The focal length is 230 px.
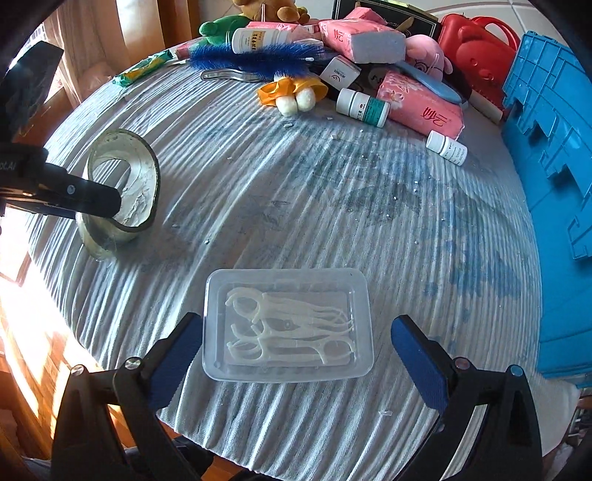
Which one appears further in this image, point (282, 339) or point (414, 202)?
point (414, 202)

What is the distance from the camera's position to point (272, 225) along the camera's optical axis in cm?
16.5

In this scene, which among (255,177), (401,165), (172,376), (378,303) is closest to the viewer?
(172,376)

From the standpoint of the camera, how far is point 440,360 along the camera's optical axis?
6.6cm

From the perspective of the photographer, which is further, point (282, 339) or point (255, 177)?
point (255, 177)

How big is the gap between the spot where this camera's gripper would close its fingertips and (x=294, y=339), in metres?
0.017

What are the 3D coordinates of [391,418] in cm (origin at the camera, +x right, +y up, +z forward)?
(6.3, -11.0, 11.0)

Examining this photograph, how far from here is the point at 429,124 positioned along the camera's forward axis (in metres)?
0.214

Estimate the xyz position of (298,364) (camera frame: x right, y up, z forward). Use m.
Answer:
(0.001, -0.068, 0.125)

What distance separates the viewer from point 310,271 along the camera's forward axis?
0.486 feet

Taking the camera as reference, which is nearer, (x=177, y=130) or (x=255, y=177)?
(x=255, y=177)

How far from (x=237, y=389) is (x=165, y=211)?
0.480 ft

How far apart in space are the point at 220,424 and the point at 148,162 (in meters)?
0.222

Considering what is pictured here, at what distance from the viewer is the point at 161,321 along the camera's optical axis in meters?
0.129

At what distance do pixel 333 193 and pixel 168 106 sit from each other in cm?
27.4

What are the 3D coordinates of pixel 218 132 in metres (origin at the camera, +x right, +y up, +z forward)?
(-0.082, 0.127, 0.211)

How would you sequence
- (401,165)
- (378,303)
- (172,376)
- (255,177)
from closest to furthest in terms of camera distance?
1. (172,376)
2. (378,303)
3. (255,177)
4. (401,165)

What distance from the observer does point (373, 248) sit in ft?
0.530

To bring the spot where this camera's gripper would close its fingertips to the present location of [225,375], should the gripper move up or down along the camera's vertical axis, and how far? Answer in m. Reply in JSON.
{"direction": "down", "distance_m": 0.039}

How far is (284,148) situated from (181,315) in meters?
0.168

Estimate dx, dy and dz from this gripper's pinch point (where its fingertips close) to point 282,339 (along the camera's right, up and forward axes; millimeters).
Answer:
(-9, -17, 1)

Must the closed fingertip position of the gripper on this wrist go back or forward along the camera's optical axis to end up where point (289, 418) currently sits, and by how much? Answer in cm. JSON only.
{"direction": "back", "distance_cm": 1.9}

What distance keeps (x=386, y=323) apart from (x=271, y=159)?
0.539 ft

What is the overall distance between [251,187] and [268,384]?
14.6cm

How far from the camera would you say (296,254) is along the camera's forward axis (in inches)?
6.15

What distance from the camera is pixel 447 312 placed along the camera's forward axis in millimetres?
142

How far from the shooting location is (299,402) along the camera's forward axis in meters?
0.115
